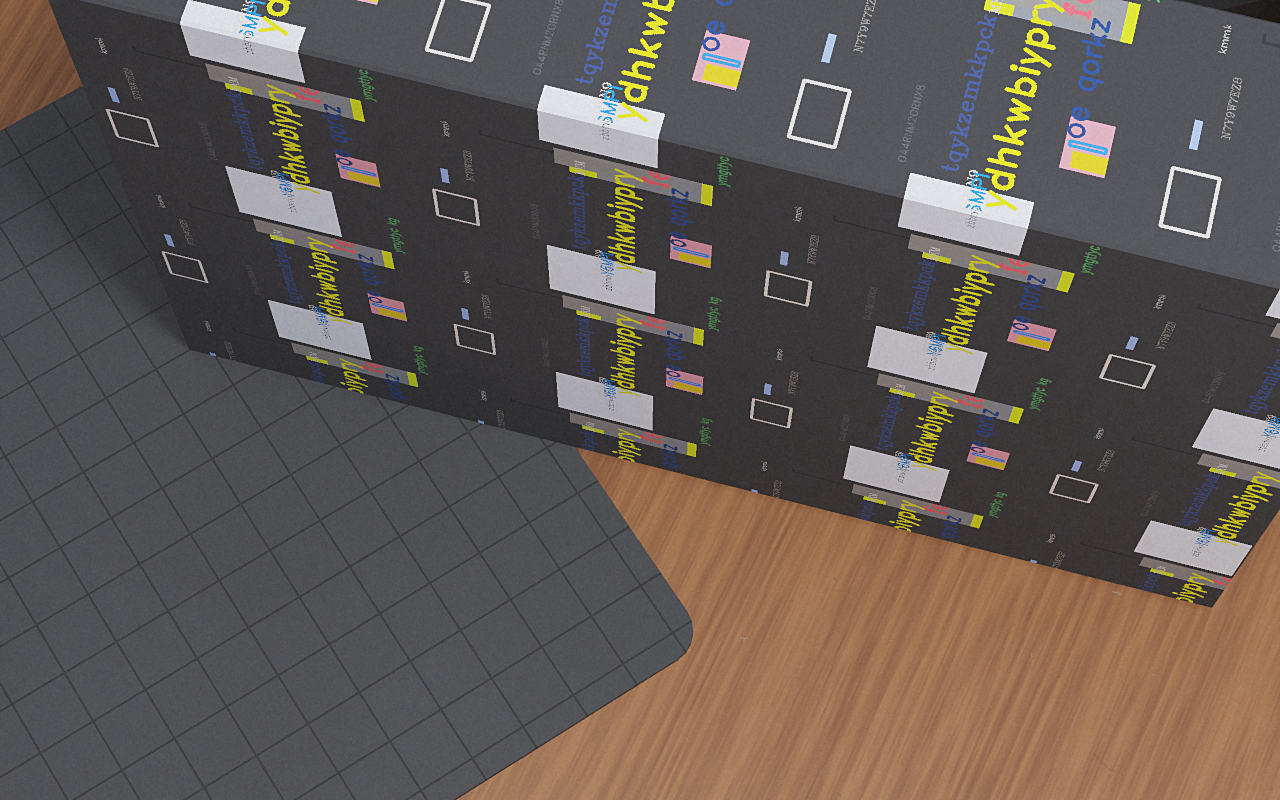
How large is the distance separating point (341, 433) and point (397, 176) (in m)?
0.151

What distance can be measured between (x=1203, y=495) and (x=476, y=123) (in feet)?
0.677

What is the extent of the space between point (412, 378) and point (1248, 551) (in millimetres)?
223

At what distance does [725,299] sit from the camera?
0.615 meters

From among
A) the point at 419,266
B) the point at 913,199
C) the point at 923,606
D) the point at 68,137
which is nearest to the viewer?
the point at 913,199

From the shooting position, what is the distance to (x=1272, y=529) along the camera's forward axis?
72.9 cm

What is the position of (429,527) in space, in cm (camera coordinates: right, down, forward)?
(-5.7, 3.5, 72.6)

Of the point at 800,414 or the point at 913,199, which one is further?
the point at 800,414

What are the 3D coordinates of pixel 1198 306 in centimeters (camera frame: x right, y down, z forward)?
(11.6, -1.9, 55.4)

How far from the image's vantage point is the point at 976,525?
27.85 inches

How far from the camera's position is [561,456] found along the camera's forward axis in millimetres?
734

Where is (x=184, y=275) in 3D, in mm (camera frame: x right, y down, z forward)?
(-118, -32, 692)

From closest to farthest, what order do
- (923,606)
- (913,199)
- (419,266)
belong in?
1. (913,199)
2. (419,266)
3. (923,606)

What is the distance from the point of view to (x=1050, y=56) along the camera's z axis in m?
0.556

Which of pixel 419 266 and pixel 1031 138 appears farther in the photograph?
pixel 419 266

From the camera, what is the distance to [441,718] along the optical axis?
2.319 feet

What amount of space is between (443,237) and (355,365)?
0.342ft

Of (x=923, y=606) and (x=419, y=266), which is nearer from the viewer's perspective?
(x=419, y=266)

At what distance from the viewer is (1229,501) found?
2.120 feet

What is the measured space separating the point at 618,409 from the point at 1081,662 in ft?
0.465

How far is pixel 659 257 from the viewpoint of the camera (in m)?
0.603

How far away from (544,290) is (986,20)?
13.5 centimetres

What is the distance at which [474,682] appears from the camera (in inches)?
27.97
